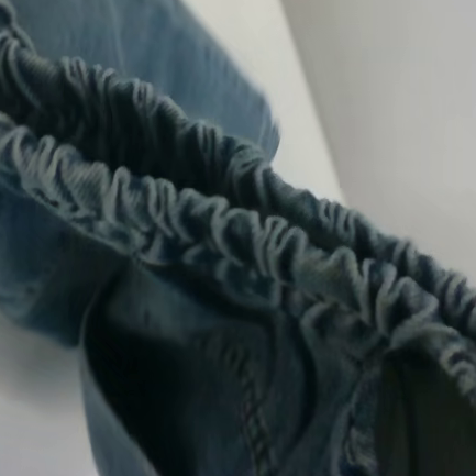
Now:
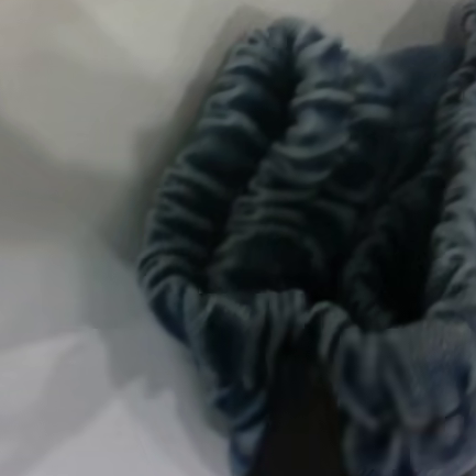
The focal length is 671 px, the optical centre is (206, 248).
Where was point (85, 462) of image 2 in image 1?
out of view
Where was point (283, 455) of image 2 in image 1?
on the gripper
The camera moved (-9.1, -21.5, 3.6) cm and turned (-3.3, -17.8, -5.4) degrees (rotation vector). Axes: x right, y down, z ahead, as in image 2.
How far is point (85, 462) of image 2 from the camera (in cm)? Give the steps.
Same point in image 1: out of view, so can't triangulate
Depth ≈ 13.1 cm
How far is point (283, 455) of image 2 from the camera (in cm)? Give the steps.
Same point in image 1: it moves with the camera, so can't triangulate
Depth ≈ 9.0 cm
